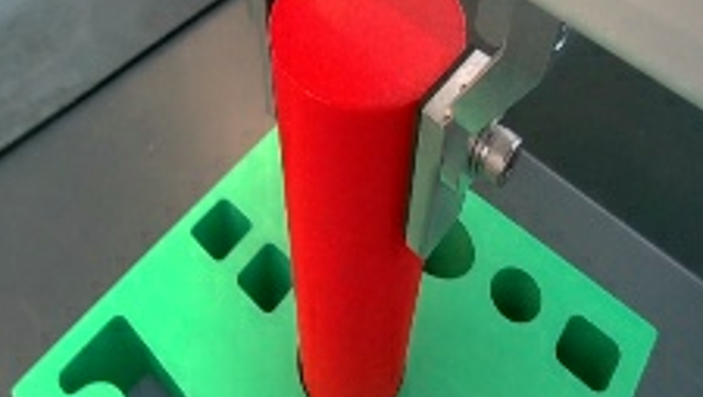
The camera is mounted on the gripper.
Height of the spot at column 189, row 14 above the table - 0.0 in.
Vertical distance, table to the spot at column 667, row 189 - 1.2 in.
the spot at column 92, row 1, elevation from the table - 1.3 in.
